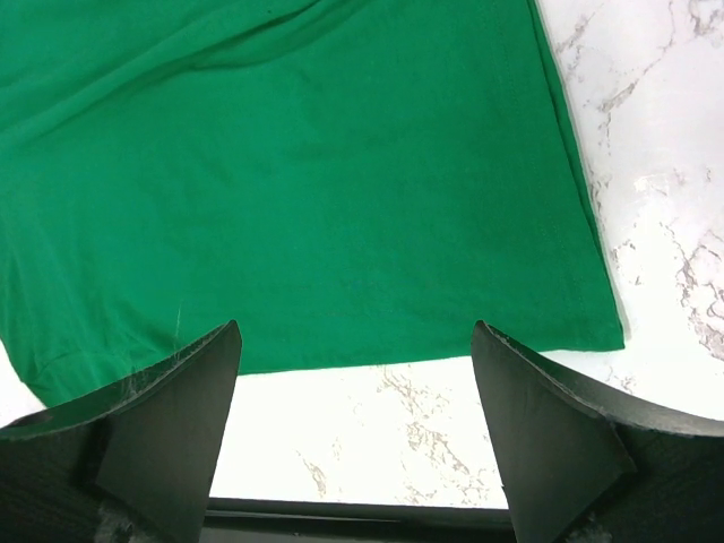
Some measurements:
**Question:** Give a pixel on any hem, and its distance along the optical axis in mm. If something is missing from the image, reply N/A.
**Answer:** 419,356, 263 millimeters

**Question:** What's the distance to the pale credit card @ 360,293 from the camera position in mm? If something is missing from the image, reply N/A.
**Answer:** N/A

